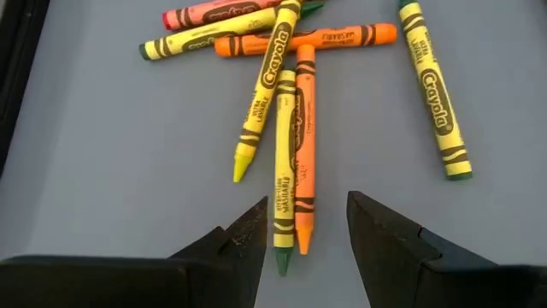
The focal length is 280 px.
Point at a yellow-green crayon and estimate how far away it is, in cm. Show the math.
Pixel: (285, 162)
Opposite edges: (283, 275), (285, 70)
Apparent span = √((285 − 283)² + (275 − 70)²) = 205 px
Actual span ≈ 9.0 cm
Distance = focal length × actual span / apparent span = 280 × 9.0 / 205 = 12.3 cm
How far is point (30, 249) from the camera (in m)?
0.136
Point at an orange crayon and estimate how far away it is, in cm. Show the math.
Pixel: (304, 138)
Opposite edges: (305, 44), (305, 254)
Apparent span = 254 − 44 = 210 px
Actual span ≈ 9.2 cm
Distance = focal length × actual span / apparent span = 280 × 9.2 / 210 = 12.3 cm
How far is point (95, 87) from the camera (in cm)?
14.4
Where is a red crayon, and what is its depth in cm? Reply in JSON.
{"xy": [189, 21], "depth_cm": 13.6}
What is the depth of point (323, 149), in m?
0.124
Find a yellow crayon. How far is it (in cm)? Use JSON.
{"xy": [428, 68], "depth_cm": 11.7}
